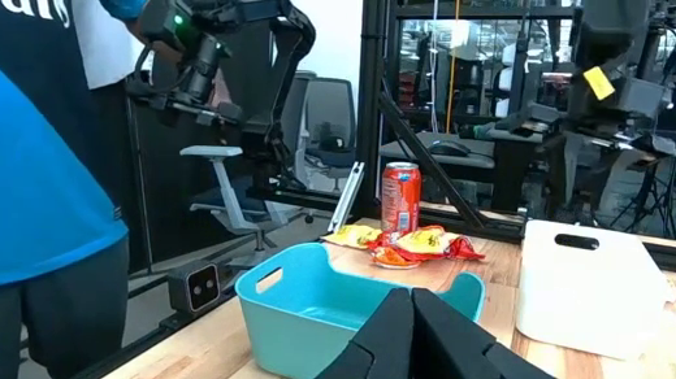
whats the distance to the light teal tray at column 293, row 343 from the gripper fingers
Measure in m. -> 0.255 meters.
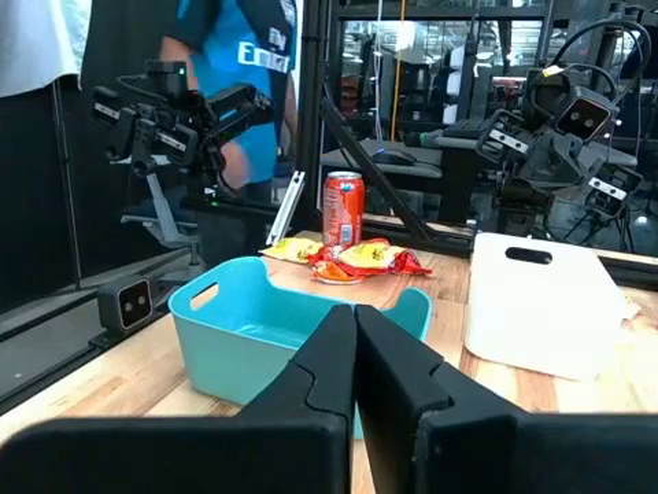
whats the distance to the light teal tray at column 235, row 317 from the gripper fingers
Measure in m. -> 0.365 meters.
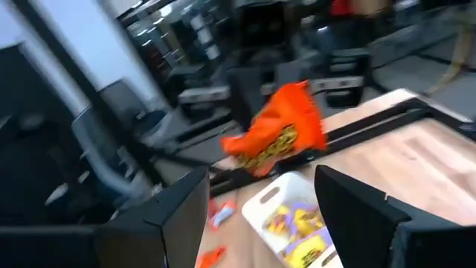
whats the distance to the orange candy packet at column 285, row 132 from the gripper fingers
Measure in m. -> 0.047 meters.
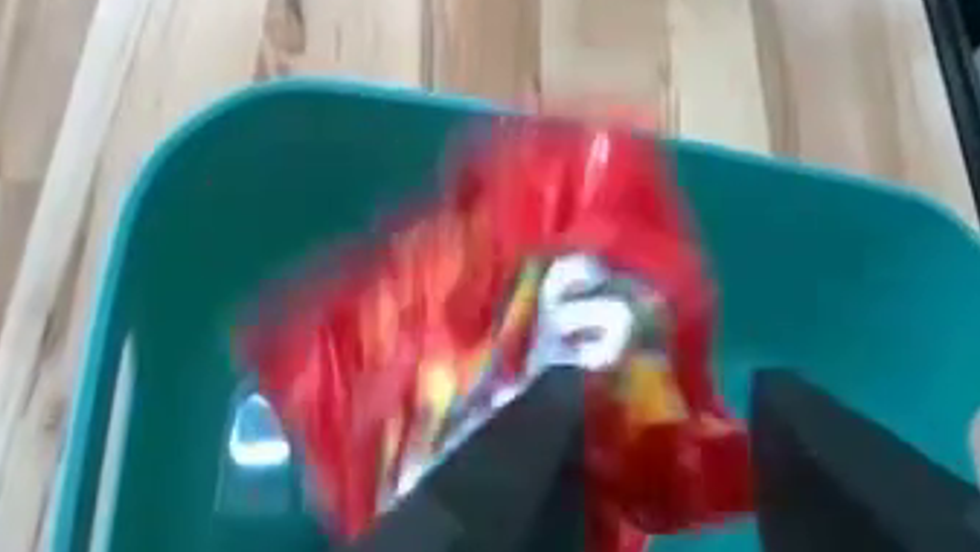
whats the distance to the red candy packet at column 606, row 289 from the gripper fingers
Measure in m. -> 0.020 meters.
